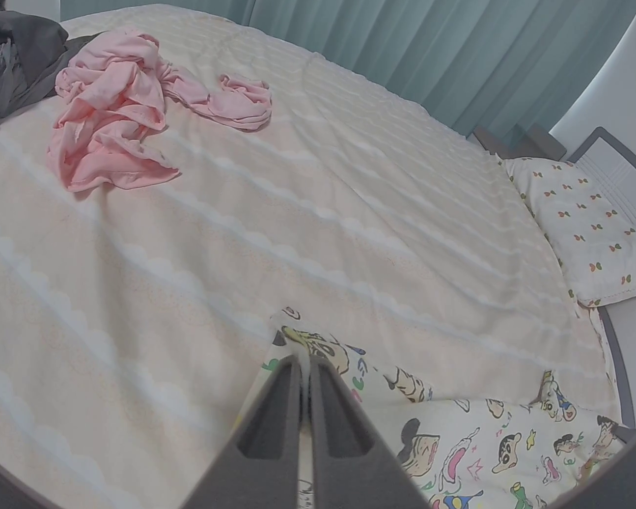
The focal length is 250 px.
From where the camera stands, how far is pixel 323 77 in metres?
0.617

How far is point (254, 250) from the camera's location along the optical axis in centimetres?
22.9

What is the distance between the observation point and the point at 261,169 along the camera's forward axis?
29.5 cm

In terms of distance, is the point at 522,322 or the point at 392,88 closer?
the point at 522,322

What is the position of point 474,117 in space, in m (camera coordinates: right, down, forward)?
(0.857, -0.716, 1.132)

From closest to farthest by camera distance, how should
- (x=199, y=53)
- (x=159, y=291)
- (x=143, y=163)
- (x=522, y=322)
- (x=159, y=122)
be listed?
(x=159, y=291) < (x=143, y=163) < (x=159, y=122) < (x=522, y=322) < (x=199, y=53)

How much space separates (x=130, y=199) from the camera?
20.1 cm

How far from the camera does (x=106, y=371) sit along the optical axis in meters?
0.126

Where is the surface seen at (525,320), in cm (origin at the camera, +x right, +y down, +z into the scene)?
(33.2, 11.3, 34.2)

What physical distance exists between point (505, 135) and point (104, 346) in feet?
5.790

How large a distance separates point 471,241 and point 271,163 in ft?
1.161

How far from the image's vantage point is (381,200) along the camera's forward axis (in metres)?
0.356

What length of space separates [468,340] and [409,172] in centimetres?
31.8

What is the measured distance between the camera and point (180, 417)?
133 mm

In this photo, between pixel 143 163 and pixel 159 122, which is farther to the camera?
pixel 159 122

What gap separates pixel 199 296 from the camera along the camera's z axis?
18.2cm

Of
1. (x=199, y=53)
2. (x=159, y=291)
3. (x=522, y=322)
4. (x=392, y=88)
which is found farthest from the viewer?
(x=392, y=88)

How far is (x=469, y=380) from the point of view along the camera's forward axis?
23.9cm

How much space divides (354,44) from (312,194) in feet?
3.613

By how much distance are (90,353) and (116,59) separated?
1.106 ft

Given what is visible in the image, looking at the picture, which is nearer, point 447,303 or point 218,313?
point 218,313

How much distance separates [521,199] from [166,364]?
1.006m

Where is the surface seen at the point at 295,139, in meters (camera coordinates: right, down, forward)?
(-0.032, -0.170, 0.353)
